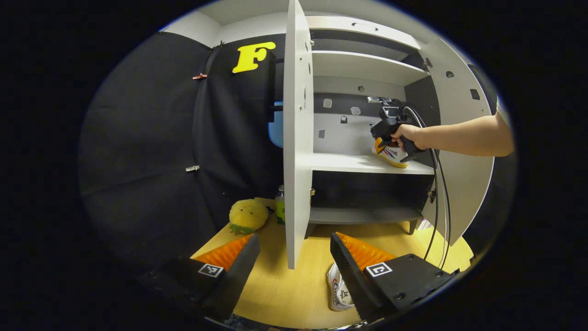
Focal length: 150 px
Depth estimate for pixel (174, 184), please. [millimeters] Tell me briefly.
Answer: Maybe 637 mm.
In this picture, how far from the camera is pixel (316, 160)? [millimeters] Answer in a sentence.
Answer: Pixel (316, 160) sits about 507 mm away.
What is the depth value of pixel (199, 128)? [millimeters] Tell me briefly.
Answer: 768 mm.
